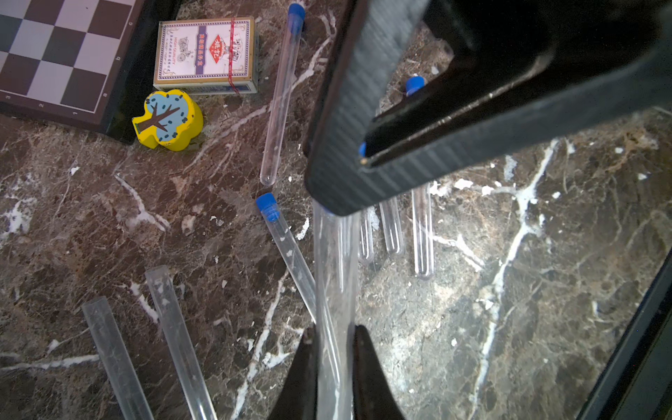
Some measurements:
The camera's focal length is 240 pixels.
What would you say the width of the yellow tree block is?
Answer:
5.1 cm
Quick one: depth of the printed playing-card box?
Answer:
21.0 cm
